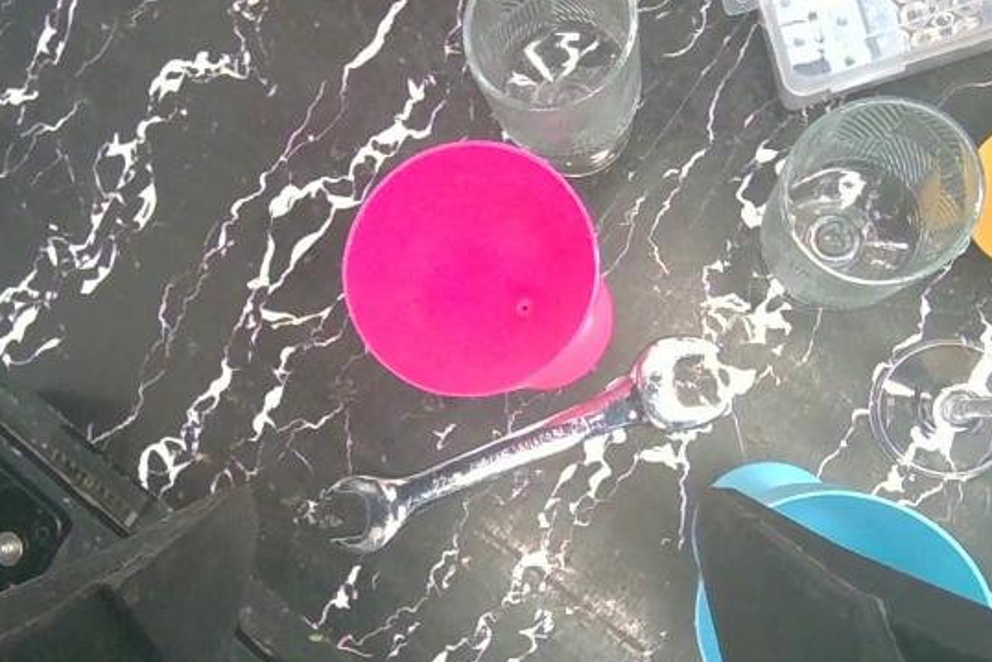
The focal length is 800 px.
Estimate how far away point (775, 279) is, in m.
0.366
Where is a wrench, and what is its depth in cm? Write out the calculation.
Location: (637, 401)
Opposite edges: (363, 503), (724, 366)
Size in pixels = √((724 - 363)² + (503 - 366)²) = 386 px
True size ≈ 20.0 cm
Depth = focal length · true size / size in pixels = 800 · 20.0 / 386 = 41.5 cm
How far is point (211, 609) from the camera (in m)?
0.124
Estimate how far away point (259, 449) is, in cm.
45.3
